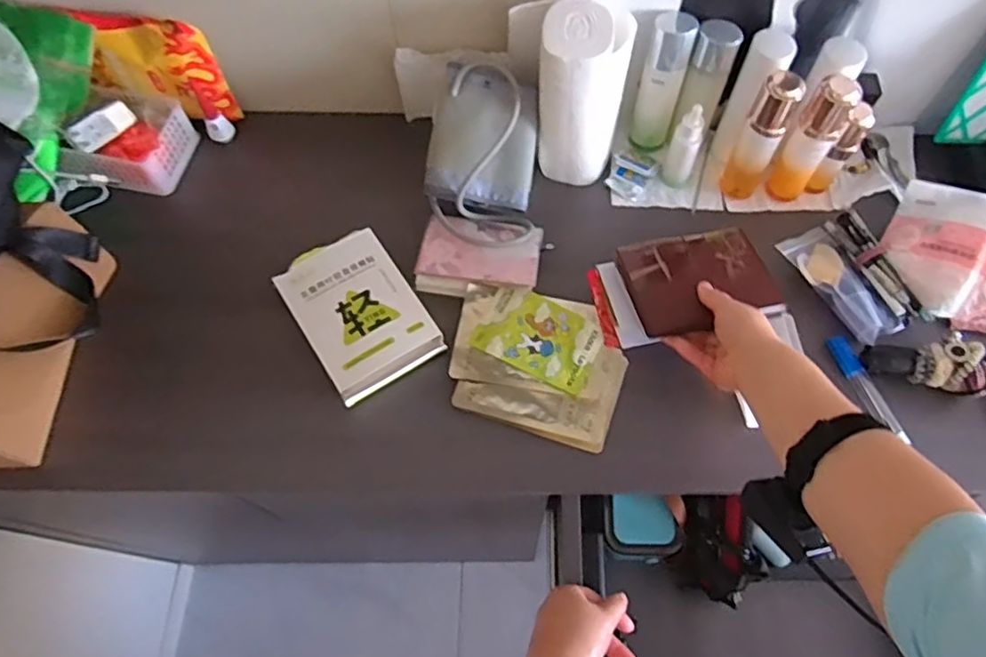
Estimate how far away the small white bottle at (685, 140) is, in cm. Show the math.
Endpoints: (699, 104), (670, 185)
Physical span ~ 10.1 cm
Span in the image = sqrt((699 - 670)**2 + (185 - 104)**2) = 86 px
Focal length ~ 620 px
Depth = focal length * physical span / span in the image = 620 * 10.1 / 86 = 72.8 cm
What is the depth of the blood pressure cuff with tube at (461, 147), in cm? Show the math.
Endpoints: (483, 61), (479, 246)
Physical span ~ 20.6 cm
Span in the image = sqrt((483 - 479)**2 + (246 - 61)**2) = 185 px
Depth = focal length * physical span / span in the image = 620 * 20.6 / 185 = 69.0 cm
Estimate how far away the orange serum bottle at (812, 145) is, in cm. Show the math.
Endpoints: (850, 79), (773, 199)
Physical span ~ 16.0 cm
Span in the image = sqrt((850 - 773)**2 + (199 - 79)**2) = 143 px
Depth = focal length * physical span / span in the image = 620 * 16.0 / 143 = 69.4 cm
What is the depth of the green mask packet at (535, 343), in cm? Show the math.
Endpoints: (476, 327), (586, 382)
Physical span ~ 13.2 cm
Span in the image = sqrt((586 - 476)**2 + (382 - 327)**2) = 123 px
Depth = focal length * physical span / span in the image = 620 * 13.2 / 123 = 66.5 cm
